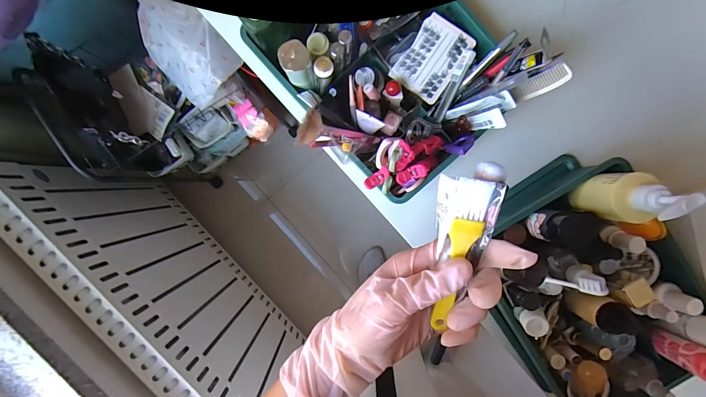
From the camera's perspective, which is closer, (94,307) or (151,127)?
(94,307)

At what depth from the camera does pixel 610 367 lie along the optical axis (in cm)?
45.5

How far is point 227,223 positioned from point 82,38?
2.406ft

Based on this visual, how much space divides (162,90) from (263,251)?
0.804 meters

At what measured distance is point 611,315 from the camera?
38.2cm

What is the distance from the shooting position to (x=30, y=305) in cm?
57.0

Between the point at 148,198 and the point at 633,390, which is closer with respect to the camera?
the point at 633,390

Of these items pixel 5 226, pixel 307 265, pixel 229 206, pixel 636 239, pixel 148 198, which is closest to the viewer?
pixel 636 239

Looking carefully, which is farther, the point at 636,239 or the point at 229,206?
the point at 229,206

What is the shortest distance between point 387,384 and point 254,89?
58.5 centimetres

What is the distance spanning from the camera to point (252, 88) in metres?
0.649

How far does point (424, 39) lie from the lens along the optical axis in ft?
1.400

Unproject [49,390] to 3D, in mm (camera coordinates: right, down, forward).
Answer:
(-484, 306, 526)

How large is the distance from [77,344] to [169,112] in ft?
1.519

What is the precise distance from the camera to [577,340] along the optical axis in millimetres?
453

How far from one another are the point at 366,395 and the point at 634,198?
0.441 metres

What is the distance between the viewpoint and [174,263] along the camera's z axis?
0.836 metres

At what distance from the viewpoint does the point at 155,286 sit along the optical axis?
0.726m

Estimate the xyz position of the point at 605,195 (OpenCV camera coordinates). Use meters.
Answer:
(0.291, -0.004, 0.381)

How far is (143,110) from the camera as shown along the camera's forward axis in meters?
0.699

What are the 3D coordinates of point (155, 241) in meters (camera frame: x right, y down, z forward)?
(-0.509, 0.111, 0.850)

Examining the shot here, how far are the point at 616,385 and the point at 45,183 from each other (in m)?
1.063

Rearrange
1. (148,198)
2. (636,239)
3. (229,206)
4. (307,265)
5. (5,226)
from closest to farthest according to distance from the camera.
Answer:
(636,239) < (5,226) < (148,198) < (229,206) < (307,265)
